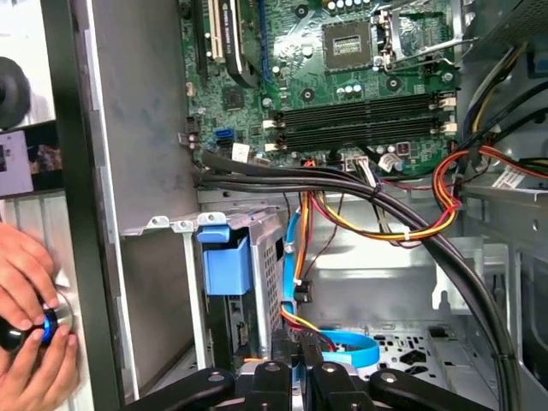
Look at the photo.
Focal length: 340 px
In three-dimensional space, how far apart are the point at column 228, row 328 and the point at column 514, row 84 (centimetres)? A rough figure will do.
Roughly 30 centimetres.
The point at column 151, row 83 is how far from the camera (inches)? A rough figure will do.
That's 11 inches.
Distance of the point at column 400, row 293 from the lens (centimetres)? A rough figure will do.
Roughly 32 centimetres.
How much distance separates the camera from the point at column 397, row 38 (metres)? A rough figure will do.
About 0.28 metres.
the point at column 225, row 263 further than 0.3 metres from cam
no
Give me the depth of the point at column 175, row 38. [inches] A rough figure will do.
About 13 inches from the camera.
